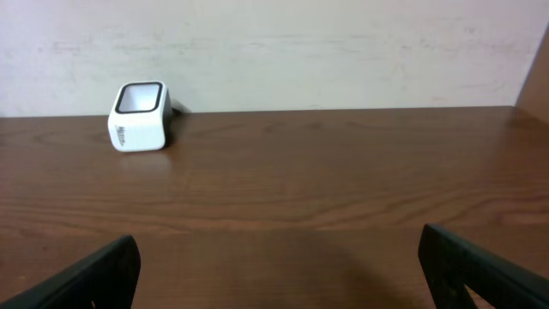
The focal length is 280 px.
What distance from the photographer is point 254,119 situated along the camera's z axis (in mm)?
576

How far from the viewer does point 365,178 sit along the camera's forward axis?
0.399 metres

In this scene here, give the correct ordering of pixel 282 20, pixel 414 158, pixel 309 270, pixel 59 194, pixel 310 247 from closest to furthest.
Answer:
1. pixel 309 270
2. pixel 310 247
3. pixel 59 194
4. pixel 414 158
5. pixel 282 20

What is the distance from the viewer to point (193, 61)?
0.559m

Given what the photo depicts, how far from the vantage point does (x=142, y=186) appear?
1.293 feet

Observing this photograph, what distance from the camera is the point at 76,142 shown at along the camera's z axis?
1.663 feet

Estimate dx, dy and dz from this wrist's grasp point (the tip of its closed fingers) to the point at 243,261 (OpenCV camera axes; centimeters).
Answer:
(-2.9, 7.6, 19.0)

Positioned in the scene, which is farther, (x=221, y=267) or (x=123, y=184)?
(x=123, y=184)

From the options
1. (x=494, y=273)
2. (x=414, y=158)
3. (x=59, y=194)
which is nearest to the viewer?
(x=494, y=273)

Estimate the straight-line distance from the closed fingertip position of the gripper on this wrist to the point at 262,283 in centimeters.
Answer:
19.0

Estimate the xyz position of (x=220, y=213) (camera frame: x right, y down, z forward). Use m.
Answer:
(-0.063, 0.074, 0.345)

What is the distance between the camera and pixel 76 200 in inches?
14.62

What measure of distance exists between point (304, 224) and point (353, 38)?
15.54 inches

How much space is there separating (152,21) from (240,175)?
35.2cm

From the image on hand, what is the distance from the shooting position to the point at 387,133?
513 mm

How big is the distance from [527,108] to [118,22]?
33.40 inches

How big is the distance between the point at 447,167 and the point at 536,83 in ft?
1.166

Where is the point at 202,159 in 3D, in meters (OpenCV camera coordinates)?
(-0.112, 0.010, 0.453)

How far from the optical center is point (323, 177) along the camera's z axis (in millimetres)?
405

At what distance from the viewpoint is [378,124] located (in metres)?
0.549

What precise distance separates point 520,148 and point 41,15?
0.882 meters

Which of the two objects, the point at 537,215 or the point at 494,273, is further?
the point at 537,215

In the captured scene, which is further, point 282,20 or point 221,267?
point 282,20

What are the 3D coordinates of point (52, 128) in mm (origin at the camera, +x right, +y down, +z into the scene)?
(-446, -51, 561)

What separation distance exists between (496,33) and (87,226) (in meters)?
0.765

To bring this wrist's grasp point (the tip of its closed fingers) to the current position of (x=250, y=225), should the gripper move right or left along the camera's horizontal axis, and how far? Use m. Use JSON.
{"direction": "left", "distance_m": 0.024}

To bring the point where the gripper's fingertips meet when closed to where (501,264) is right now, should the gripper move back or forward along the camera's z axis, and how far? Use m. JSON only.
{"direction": "back", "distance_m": 0.030}
